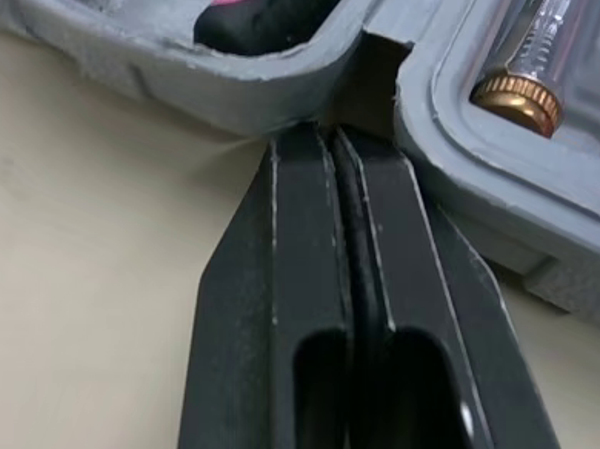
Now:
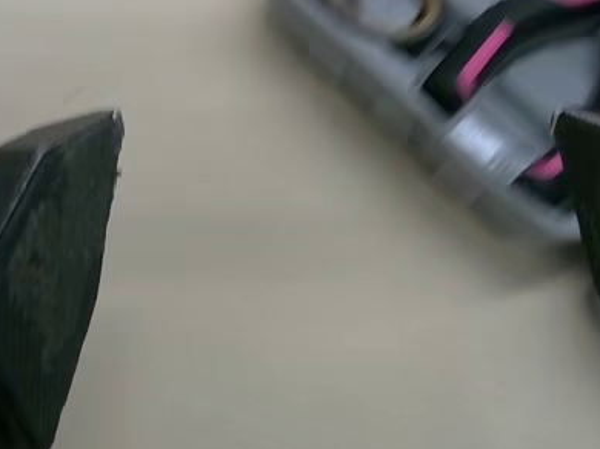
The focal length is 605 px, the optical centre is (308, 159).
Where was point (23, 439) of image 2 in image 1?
on the gripper
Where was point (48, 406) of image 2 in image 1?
on the gripper
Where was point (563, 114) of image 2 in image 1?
on the gripper
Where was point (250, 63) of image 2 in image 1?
out of view
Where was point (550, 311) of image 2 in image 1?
hidden
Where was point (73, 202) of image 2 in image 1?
on the gripper
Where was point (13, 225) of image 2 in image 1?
on the gripper
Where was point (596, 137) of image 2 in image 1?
on the gripper
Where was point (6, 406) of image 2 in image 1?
on the gripper
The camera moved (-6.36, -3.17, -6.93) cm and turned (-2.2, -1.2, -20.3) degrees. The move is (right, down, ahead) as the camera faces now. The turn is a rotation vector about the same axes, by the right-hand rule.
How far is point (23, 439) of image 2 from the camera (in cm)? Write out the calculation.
Match in image 1: it moves with the camera, so can't triangulate
Estimated depth: about 6.4 cm
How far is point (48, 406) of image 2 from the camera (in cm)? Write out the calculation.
Match in image 1: it moves with the camera, so can't triangulate
Estimated depth: about 6.8 cm
